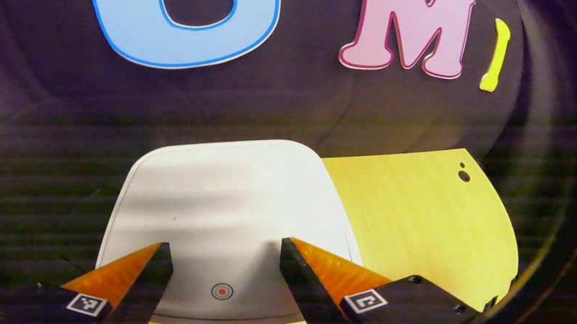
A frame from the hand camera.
What's the as-the-crow-flies distance from the point at (204, 4) to the point at (74, 90)?
A. 2750 millimetres B. 660 millimetres C. 324 millimetres D. 1348 millimetres
=> C
How far from the camera would you say the point at (359, 182) is?
A. 621 millimetres B. 287 millimetres
=> A
What's the range from the camera to the point at (74, 90)?
A. 490 millimetres B. 294 millimetres
=> B
Depth ordering question: the point at (102, 106) in front of the point at (141, 44) relative to the camera?
A. Yes B. No
=> B
Along the viewing direction, how far away is the point at (289, 103)?
A. 168 millimetres B. 274 millimetres C. 448 millimetres D. 733 millimetres
=> C
How far back from the point at (191, 313) is the point at (204, 4) along the optical axis?
A. 77 millimetres B. 121 millimetres
=> B
